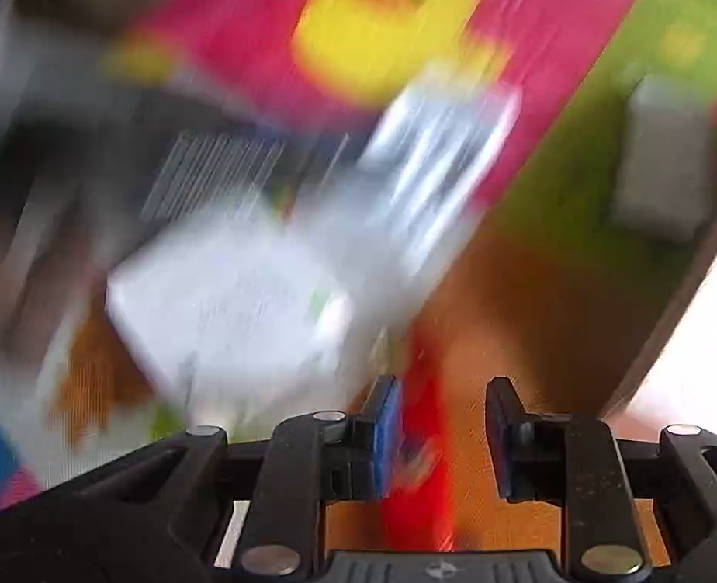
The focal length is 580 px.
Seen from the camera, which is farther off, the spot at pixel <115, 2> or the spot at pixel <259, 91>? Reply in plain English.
It's the spot at pixel <115, 2>.

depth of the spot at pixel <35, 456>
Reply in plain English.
I'd estimate 0.210 m.

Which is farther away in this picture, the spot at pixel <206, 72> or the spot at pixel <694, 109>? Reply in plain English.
The more distant is the spot at pixel <206, 72>.

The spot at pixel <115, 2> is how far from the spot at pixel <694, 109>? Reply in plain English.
I'd say 1.041 m.

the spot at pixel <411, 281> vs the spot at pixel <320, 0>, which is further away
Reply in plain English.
Looks like the spot at pixel <320, 0>.

